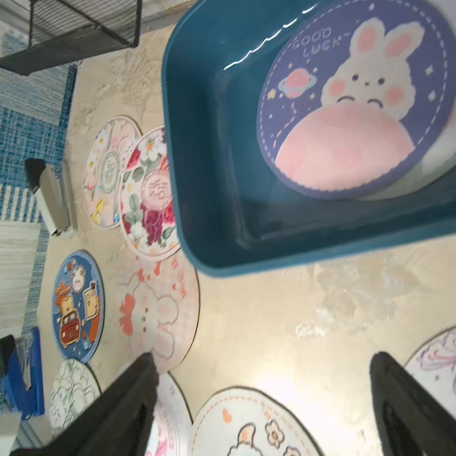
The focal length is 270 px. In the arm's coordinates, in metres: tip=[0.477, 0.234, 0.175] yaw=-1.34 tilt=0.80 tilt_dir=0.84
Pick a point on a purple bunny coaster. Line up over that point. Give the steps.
Purple bunny coaster: at (352, 101)
Going straight down, the gripper lands at: (357, 312)
Offset right in the image: about 0.009 m
Offset up in the image: about 0.170 m
Image right, in the arm's axes = (cos(yaw), sin(yaw)) = (cos(-1.34), sin(-1.34)) = (0.229, -0.973)
Image up, in the arm's axes = (-sin(yaw), cos(yaw)) = (0.973, 0.229)
Move = offset right * image right + offset up * image up = 0.009 * (0.229, -0.973) + 0.170 * (0.973, 0.229) = (0.167, 0.030) m
Goal = tip + move = (0.477, 0.234) + (0.167, 0.030) = (0.644, 0.264) m
Distance to move = sqrt(0.167^2 + 0.030^2) = 0.170 m
Lined up before the move (within 0.02 m)? 0.170 >= 0.02, so no
